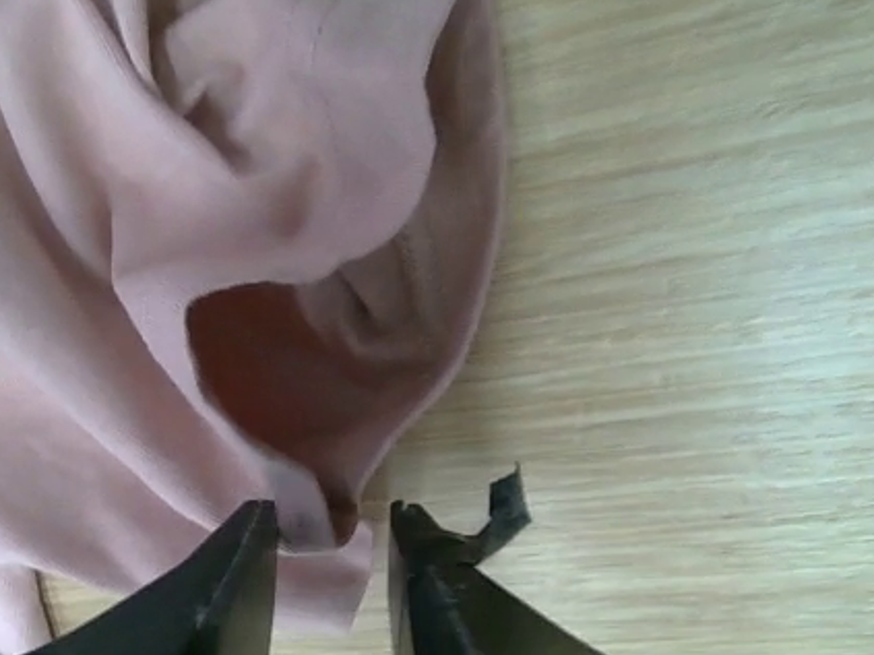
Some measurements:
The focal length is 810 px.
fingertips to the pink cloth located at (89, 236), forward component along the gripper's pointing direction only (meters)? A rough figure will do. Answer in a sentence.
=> Ignoring sideways offset, the pink cloth located at (89, 236) is ahead of the fingertips along the approach axis by 0.04 meters.
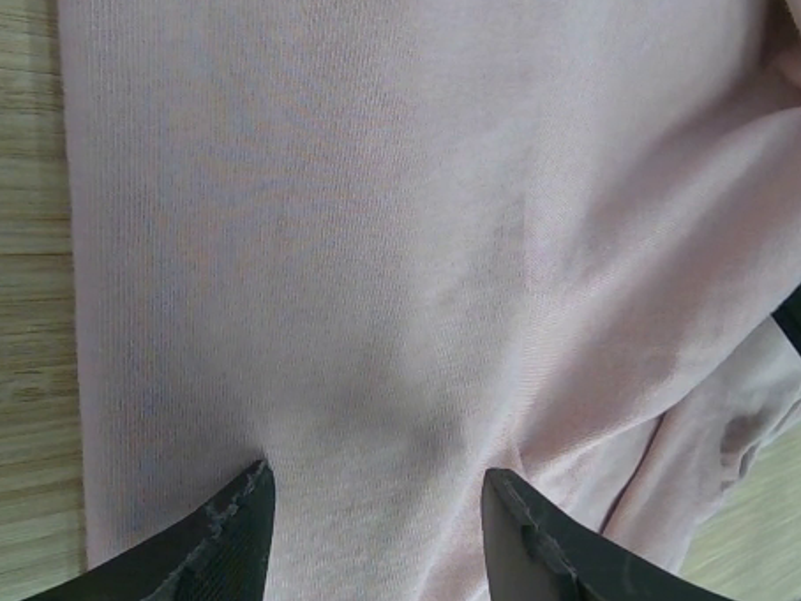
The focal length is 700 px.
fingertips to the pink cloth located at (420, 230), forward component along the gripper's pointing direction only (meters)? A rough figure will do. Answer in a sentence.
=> Ignoring sideways offset, the pink cloth located at (420, 230) is ahead of the fingertips along the approach axis by 0.04 meters.
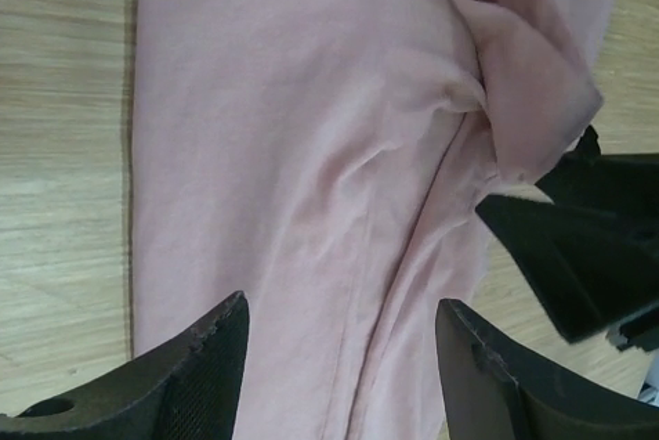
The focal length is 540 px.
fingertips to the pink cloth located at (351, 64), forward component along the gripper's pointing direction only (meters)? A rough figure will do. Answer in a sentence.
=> Ignoring sideways offset, the pink cloth located at (351, 64) is ahead of the fingertips along the approach axis by 0.14 meters.
